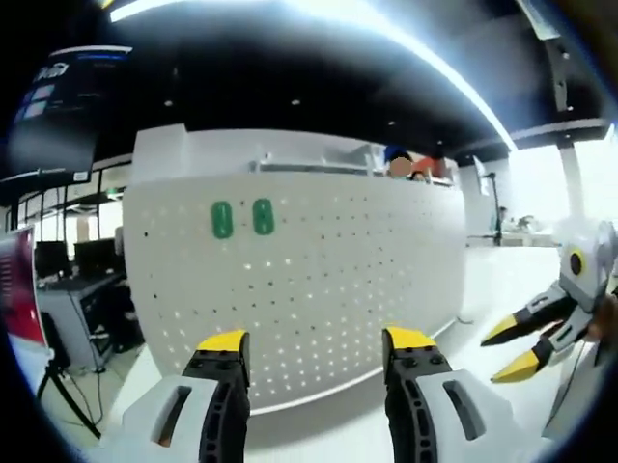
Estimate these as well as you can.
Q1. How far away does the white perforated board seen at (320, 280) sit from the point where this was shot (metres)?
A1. About 0.278 metres.

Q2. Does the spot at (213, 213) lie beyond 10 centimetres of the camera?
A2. yes

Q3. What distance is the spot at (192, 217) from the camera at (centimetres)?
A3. 21.3 centimetres or so.

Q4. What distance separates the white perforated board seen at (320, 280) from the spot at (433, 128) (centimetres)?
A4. 391.7 centimetres

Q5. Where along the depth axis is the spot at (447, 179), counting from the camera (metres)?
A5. Estimated at 3.640 metres.

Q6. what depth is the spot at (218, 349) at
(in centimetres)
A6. It's roughly 7.9 centimetres from the lens.

